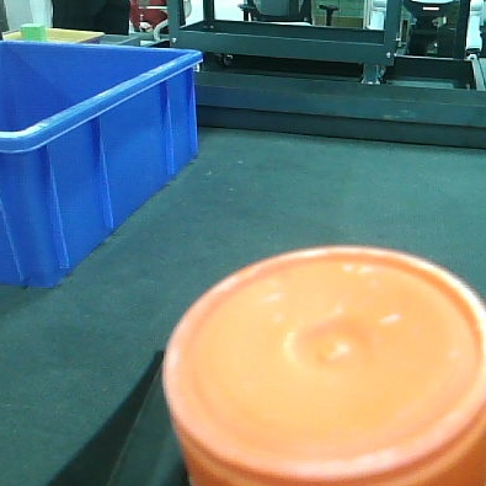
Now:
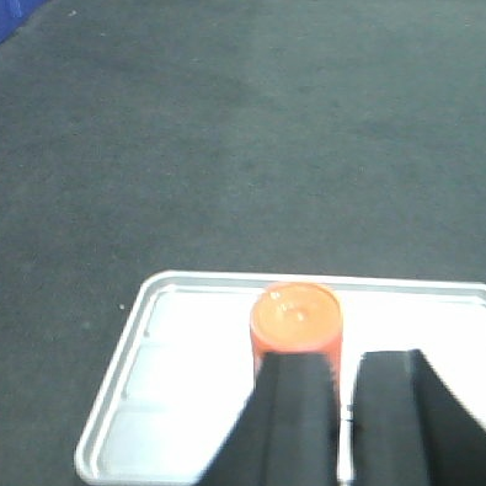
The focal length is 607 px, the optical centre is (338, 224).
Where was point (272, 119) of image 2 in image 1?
hidden
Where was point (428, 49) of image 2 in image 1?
[482, 213]
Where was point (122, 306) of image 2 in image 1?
hidden
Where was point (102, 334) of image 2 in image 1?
hidden
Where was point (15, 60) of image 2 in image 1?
[167, 204]
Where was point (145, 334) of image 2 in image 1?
hidden
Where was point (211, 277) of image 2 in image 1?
hidden
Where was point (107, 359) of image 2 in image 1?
hidden
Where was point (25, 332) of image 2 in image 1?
hidden
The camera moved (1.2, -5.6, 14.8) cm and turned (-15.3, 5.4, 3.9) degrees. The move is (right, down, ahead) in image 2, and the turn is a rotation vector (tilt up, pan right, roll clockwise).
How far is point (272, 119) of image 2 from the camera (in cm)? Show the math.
Match in image 1: hidden, so can't triangulate
Depth ≈ 56.2 cm
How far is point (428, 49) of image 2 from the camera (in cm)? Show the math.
Match in image 1: (482, 213)
Lens distortion: small
Corrected for the turn = (482, 213) rotated by (15.3, -5.4, -3.9) degrees = (421, 40)
Shift in y = 40 − 49 = -9 px, too small to triangulate
Depth ≈ 68.4 cm
